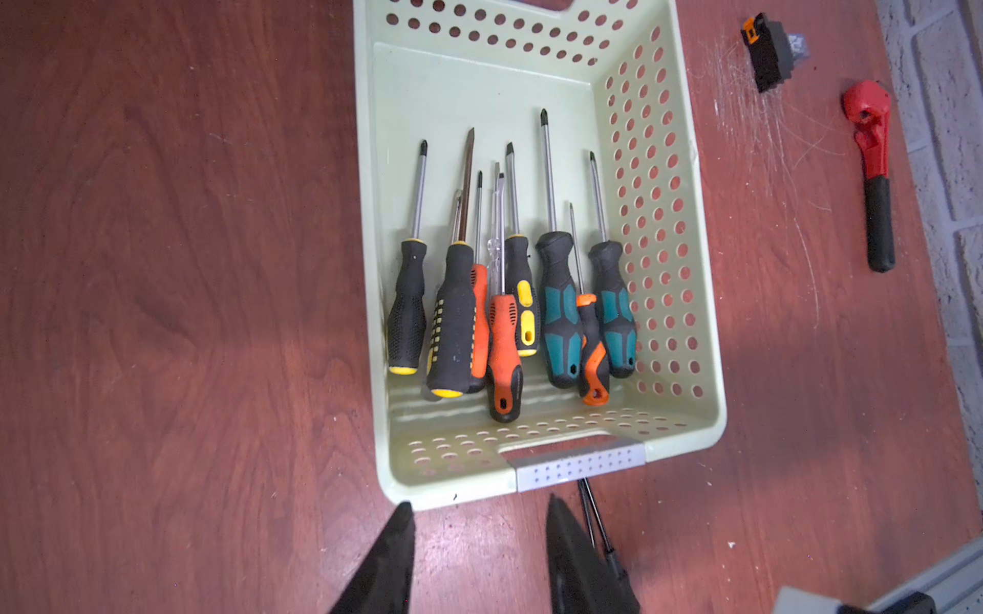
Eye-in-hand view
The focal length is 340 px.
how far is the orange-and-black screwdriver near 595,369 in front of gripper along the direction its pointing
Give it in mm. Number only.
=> 149
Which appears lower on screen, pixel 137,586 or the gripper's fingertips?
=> pixel 137,586
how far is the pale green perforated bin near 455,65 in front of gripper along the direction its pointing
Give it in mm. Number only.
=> 267
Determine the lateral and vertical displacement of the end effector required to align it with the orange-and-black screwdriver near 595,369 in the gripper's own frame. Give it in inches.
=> 3.2 to the right, 2.6 down
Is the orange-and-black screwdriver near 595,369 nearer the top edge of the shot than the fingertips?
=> yes
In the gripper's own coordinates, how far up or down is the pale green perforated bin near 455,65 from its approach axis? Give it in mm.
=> 129 up
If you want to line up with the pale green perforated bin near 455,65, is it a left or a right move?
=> left
